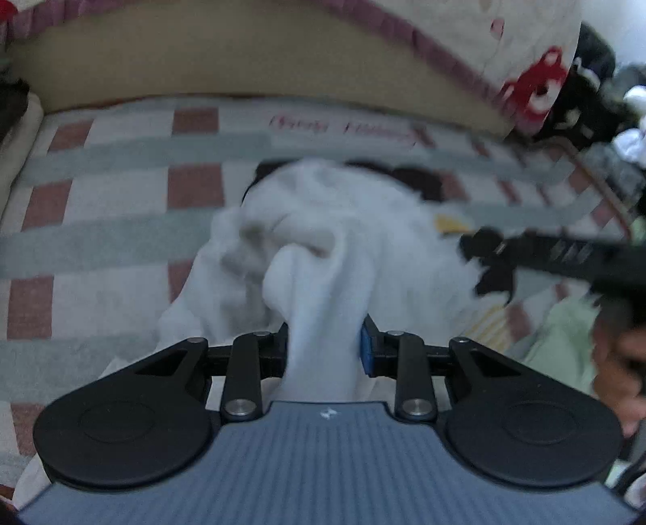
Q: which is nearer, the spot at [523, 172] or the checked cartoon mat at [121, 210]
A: checked cartoon mat at [121, 210]
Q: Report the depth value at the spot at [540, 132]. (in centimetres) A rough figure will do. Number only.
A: 72
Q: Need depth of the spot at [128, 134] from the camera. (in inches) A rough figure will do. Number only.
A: 13
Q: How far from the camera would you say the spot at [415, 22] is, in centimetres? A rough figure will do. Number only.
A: 37
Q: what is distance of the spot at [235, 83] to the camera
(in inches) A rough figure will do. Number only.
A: 16
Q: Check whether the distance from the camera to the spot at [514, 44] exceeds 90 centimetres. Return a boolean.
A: false
